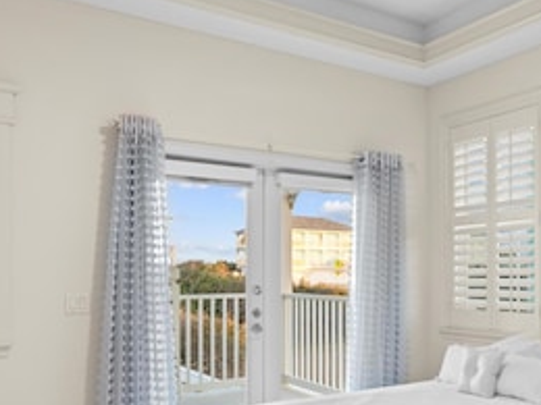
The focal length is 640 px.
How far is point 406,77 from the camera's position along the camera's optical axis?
5019 millimetres

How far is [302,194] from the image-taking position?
4.71 metres

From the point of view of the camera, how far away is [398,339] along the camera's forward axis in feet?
15.3

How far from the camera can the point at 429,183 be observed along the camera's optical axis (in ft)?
16.6

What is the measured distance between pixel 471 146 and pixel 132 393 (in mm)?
2912

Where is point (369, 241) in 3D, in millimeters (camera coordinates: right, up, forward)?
(740, -293, 4686)

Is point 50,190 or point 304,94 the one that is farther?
point 304,94

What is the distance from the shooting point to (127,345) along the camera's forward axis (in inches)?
149

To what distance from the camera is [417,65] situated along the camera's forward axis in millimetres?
4736

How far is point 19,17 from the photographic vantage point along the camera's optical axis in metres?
3.90

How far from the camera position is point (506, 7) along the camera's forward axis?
4031 millimetres

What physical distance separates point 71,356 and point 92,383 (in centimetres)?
19

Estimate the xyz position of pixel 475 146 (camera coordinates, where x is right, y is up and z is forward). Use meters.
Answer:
(1.54, 0.42, 4.70)

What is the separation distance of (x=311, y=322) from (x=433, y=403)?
1548 millimetres

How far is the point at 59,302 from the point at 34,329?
0.19 metres

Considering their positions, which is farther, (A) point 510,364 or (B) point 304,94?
(B) point 304,94

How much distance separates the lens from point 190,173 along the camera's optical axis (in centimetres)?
431

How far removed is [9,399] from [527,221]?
3.31 m

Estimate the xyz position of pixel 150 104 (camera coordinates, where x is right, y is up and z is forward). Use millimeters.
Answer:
(-682, 571, 4171)

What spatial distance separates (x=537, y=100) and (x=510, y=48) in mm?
406
